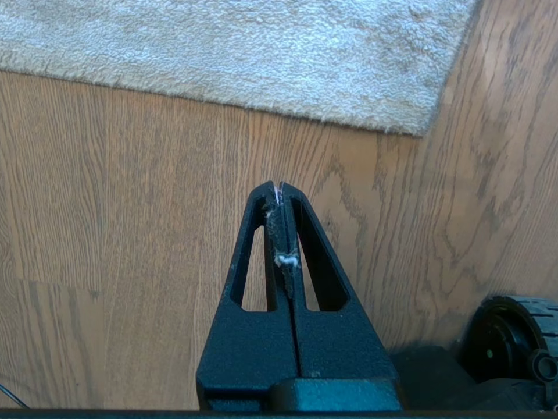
### Depth to pixel (65, 192), please. (Unit: inches)
roughly 18 inches

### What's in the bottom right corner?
It's a black wheel with a ridged grey tread.

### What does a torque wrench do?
It tightens a bolt or nut to a chosen torque.

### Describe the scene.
A dark gripper with two tapered, slotted fingers points out over a brown wood-look floor. A pale rug covers part of the floor ahead of it, and a black wheel shows off to one side. The gripper isn't holding any clear object.

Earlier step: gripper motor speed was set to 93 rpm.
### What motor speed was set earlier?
The gripper motor speed was set to 93 rpm.

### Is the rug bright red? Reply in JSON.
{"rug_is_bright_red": false, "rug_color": "pale grey or off-white"}

